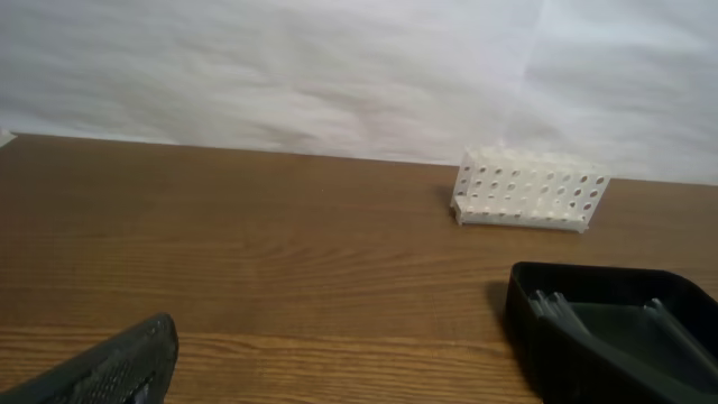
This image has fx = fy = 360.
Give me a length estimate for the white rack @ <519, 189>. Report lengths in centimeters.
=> 19
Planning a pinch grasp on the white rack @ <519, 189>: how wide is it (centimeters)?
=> 10
